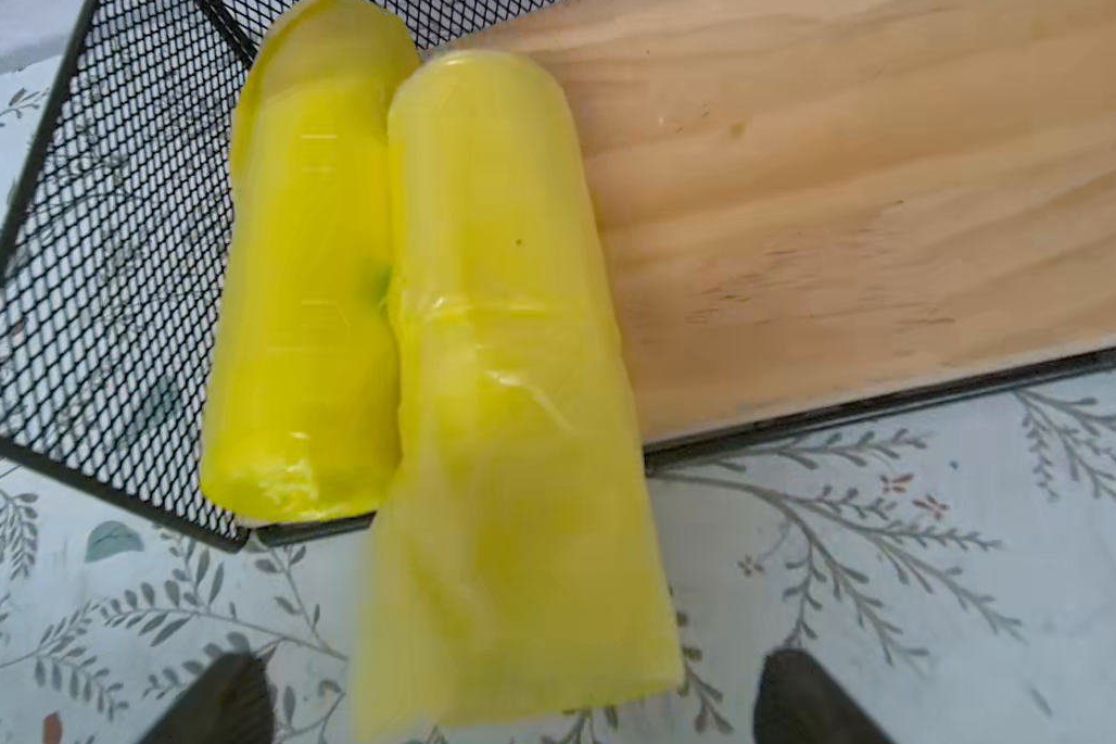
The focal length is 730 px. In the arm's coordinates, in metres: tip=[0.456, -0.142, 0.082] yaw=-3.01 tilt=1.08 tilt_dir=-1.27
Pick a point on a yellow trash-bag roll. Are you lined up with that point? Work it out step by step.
Yellow trash-bag roll: at (508, 353)
Going straight down, the gripper lands at: (635, 726)
Offset right in the image: about -0.008 m
Offset up in the image: about 0.054 m
Image right, in the arm's axes = (cos(yaw), sin(yaw)) = (cos(-3.01), sin(-3.01)) = (-0.991, -0.131)
Image up, in the arm's axes = (-sin(yaw), cos(yaw)) = (0.131, -0.991)
Move = offset right * image right + offset up * image up = -0.008 * (-0.991, -0.131) + 0.054 * (0.131, -0.991) = (0.015, -0.052) m
Target = tip + move = (0.456, -0.142) + (0.015, -0.052) = (0.471, -0.194) m
Distance to move = sqrt(0.015^2 + (-0.052)^2) = 0.054 m
Lined up (within 0.02 m)? 0.054 >= 0.02, so no
